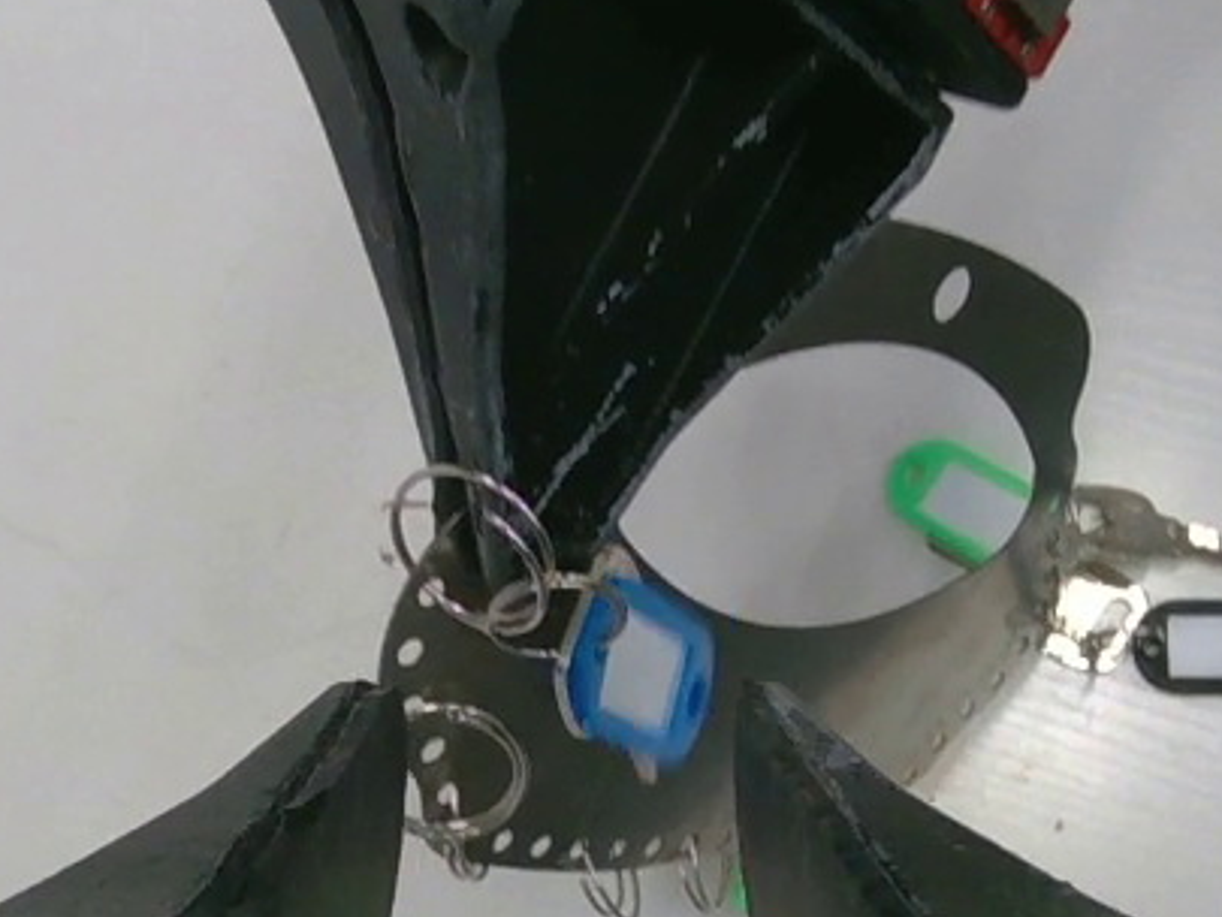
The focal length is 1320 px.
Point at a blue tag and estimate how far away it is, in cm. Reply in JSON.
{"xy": [638, 674], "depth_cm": 18.4}
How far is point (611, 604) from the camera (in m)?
0.178
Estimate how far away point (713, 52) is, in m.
0.138
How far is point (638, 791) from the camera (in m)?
0.199
